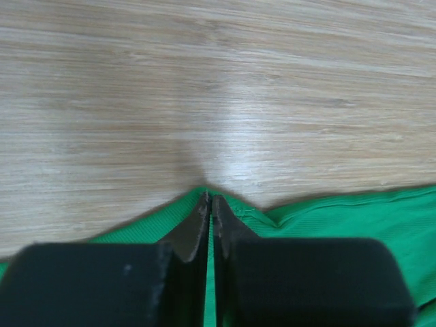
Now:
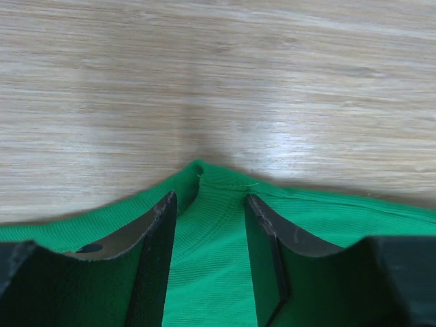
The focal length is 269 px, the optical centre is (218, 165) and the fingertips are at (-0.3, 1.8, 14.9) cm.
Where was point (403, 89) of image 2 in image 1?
[371, 116]
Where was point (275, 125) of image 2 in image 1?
[261, 153]
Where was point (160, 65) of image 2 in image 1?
[150, 104]
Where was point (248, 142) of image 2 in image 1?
[237, 171]
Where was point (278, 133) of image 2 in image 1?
[263, 161]
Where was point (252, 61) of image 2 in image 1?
[239, 97]
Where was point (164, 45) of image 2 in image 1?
[154, 84]
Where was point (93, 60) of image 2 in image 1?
[82, 101]
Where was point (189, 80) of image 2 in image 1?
[179, 116]
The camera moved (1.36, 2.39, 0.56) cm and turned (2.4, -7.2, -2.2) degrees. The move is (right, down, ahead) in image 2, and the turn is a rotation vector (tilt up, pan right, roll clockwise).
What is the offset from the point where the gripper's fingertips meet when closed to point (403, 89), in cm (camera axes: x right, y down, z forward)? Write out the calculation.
Same point in image 1: (371, 116)
Lens distortion: small
With the camera's turn undone = (371, 116) rotated by (-2.4, 7.2, 2.2) degrees = (420, 131)
Shift in y = 131 - 89 = 42 px
Pixels from centre = 131 - 165 = -34 px
Depth = (focal length * move down - pixels from centre * move ahead) / shift = (269 * 2.39 - (-34) * 0.56) / 42 = (642.91 - (-19.04)) / 42 = 661.95 / 42 = 15.8 cm
Right of the camera ~ 11.1 cm
Down from the camera ~ -4.5 cm
Offset = (right, down, depth) - fingertips = (11.1, -4.5, 15.8) - (-0.3, 1.8, 14.9) = (11.4, -6.3, 0.9) cm
Between the fingers? no
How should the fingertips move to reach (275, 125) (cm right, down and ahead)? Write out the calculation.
Same point in image 1: (261, 153)
Lens distortion: small
With the camera's turn undone = (261, 153) rotated by (-2.4, 7.2, 2.2) degrees = (297, 166)
Shift in y = 166 - 125 = 41 px
Pixels from centre = 166 - 165 = 1 px
Depth = (focal length * move down - pixels from centre * move ahead) / shift = (269 * 2.39 - 1 * 0.56) / 41 = (642.91 - 0.56) / 41 = 642.35 / 41 = 15.7 cm
Right of the camera = (x - centre x) * depth / focal length = (275 - 218) * 15.7 / 269 = 3.3 cm
Down from the camera = (y - centre y) * depth / focal length = (125 - 165) * 15.7 / 269 = -2.3 cm
Offset = (right, down, depth) - fingertips = (3.3, -2.3, 15.7) - (-0.3, 1.8, 14.9) = (3.6, -4.1, 0.8) cm
Between the fingers? no
